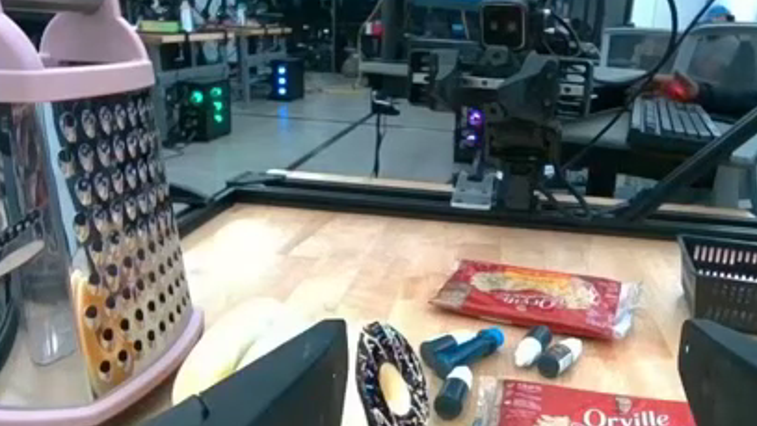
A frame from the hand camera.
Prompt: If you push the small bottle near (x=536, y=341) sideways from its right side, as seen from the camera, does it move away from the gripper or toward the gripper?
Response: Toward the gripper

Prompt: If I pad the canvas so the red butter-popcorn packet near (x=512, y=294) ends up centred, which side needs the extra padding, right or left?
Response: Right

